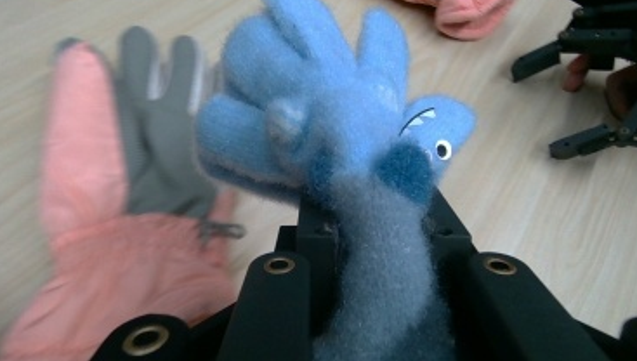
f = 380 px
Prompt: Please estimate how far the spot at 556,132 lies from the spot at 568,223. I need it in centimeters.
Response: around 8.6 cm

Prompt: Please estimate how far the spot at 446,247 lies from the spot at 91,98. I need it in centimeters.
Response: around 19.3 cm

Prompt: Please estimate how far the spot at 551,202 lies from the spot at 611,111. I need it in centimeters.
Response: around 13.9 cm

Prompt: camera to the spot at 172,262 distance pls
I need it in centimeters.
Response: around 17.0 cm

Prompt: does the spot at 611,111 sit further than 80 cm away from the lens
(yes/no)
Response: no

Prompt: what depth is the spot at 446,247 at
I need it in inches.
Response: around 3.2 in

